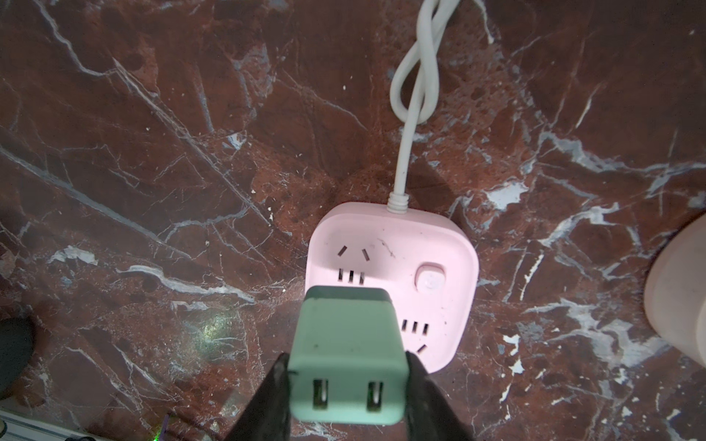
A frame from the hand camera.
Give me the range from the camera to the spot at pixel x=603, y=306.
[A] 7.5 cm [B] 16.1 cm
B
Not the pixel distance, the real one: how far is the spot at pixel x=149, y=167 from the spot at pixel x=603, y=306?
[A] 32.4 cm [B] 55.5 cm
A
Find the depth of the spot at pixel x=122, y=285.
[A] 33.8 cm [B] 22.1 cm [C] 14.4 cm
B
Where along the depth axis is the spot at pixel x=149, y=167, counting from the camera?
[A] 18.2 cm [B] 8.9 cm [C] 37.4 cm
A
Please report the distance between the lens and the spot at pixel x=242, y=29.
[A] 14.6 cm [B] 26.2 cm
A
Which is the more distant of the spot at pixel x=216, y=125 and the spot at pixel x=433, y=422?
[A] the spot at pixel x=216, y=125 [B] the spot at pixel x=433, y=422
A
